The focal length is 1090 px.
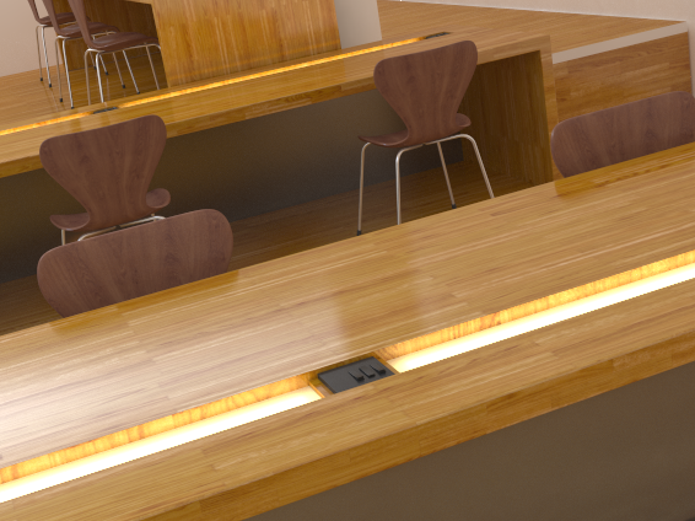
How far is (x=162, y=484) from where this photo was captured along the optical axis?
134 cm

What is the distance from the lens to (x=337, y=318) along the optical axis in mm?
1756

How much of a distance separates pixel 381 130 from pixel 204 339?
3053 millimetres

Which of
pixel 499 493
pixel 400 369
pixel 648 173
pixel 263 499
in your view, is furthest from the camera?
pixel 648 173

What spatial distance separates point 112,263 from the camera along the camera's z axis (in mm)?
2109

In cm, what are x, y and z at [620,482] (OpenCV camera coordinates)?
(38, 31, 156)

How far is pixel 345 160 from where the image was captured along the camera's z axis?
4.68 m

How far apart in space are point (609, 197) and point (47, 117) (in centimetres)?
261

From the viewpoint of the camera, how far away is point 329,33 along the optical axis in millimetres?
4560

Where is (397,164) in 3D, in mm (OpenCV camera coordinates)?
(169, -329, 3716)

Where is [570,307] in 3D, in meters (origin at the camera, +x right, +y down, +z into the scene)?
(0.35, 0.07, 1.71)

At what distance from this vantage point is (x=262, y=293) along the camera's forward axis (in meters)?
1.92

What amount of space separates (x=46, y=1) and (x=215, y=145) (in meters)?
1.75

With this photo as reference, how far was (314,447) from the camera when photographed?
1.37 metres

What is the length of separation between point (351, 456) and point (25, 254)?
10.4 ft

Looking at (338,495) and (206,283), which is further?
(206,283)

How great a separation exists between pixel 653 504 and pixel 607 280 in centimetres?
35

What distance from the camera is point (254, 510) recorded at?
1.33 metres

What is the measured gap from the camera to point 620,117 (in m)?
2.45

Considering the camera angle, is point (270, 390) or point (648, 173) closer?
point (270, 390)

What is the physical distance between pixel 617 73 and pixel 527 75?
111cm

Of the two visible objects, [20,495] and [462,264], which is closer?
[20,495]

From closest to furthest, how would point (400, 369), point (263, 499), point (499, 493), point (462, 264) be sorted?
point (263, 499) → point (499, 493) → point (400, 369) → point (462, 264)
